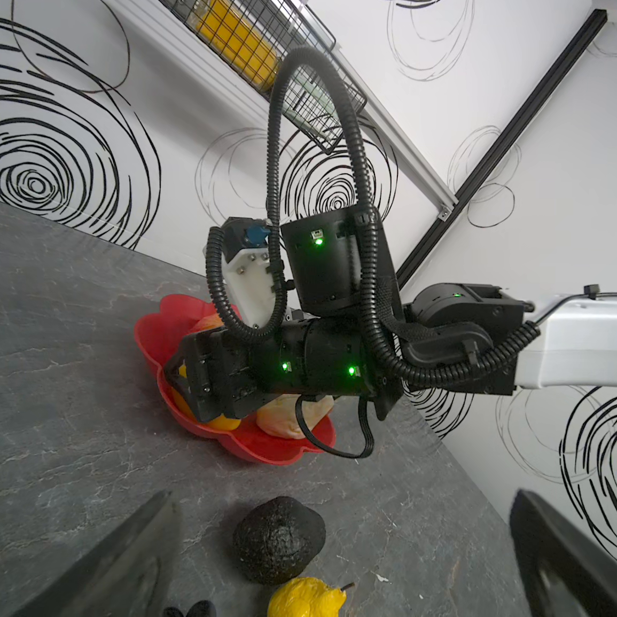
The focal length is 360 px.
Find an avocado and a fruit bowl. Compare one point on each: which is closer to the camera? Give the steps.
Avocado: at (281, 533), depth ≈ 27.5 cm
Fruit bowl: at (160, 328), depth ≈ 39.8 cm
Compare the depths: 27.5 < 39.8
Closer to the camera: avocado
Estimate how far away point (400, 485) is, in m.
0.538
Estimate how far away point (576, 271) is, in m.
0.763
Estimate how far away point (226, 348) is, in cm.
27.1
